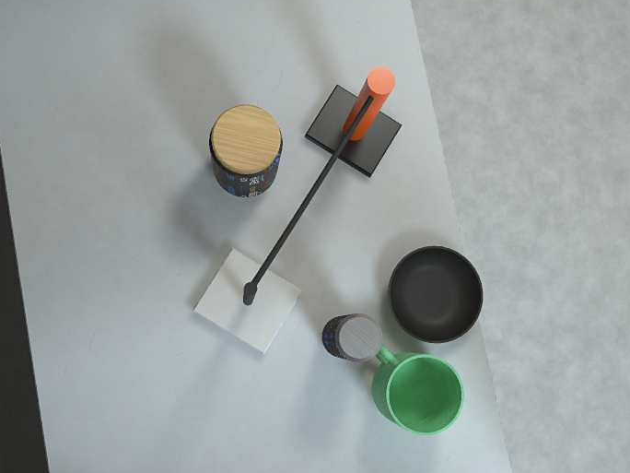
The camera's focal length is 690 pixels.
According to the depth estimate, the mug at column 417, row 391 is 885 millimetres from the camera.
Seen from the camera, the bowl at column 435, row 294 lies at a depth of 905 millimetres.
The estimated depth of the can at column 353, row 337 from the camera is 756 millimetres.
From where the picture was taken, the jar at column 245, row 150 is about 768 millimetres away.
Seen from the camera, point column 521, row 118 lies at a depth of 1959 millimetres.
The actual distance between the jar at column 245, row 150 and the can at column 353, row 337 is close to 236 millimetres.
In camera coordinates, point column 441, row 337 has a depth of 879 millimetres.
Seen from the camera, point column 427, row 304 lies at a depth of 902 millimetres.
